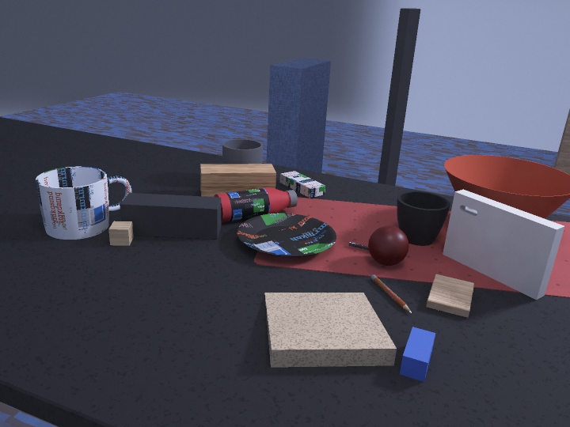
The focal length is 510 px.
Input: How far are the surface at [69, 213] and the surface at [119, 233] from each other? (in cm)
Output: 8cm
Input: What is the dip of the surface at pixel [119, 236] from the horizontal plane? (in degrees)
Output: 90°
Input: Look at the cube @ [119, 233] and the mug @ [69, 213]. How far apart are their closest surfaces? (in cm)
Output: 3cm
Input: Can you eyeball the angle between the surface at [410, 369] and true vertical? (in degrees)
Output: 0°
